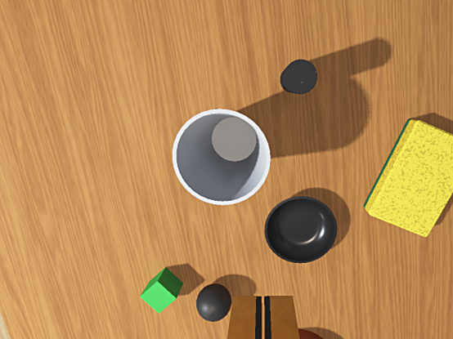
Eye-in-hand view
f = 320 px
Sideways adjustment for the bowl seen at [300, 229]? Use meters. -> Right 0.046 meters.
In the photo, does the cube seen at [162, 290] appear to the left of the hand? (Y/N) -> Y.
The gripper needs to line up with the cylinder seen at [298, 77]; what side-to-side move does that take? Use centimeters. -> Right 3.0 centimeters.
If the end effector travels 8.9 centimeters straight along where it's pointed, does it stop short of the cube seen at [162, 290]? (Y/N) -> Y.
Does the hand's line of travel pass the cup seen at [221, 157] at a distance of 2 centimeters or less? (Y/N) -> N.
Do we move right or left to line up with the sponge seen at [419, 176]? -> Right.
